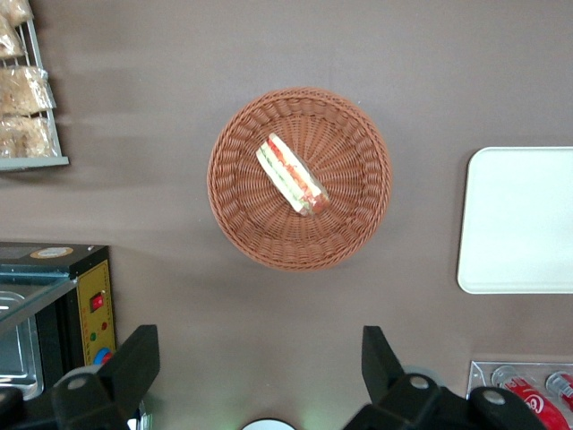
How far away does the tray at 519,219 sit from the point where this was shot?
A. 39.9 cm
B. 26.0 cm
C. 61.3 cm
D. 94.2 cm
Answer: C.
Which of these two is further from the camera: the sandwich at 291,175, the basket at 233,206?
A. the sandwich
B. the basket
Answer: B.
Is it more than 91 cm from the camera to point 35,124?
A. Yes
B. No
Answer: B.
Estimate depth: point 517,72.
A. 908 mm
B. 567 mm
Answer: B.
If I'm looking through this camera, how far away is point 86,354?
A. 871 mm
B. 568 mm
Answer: B.
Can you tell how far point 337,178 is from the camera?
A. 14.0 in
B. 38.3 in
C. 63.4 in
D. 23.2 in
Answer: D.
